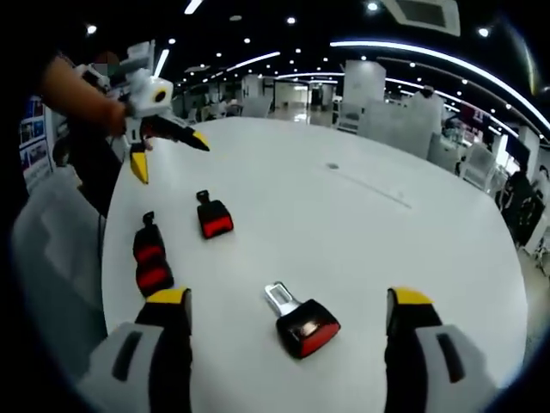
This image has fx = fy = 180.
How far away does point <315, 133> sit from the point where this was shot (centimeters)? 91.2
Which one is closer up, point <193, 95> or point <324, 171>? point <324, 171>
Let me know the depth of point <381, 73>. I need it in centimeters. 345.6
How far off is point <319, 170> from whoever took this picture (centimeters)? 47.7
Of the two, point <296, 287> and point <230, 330>, which one is farther back? point <296, 287>
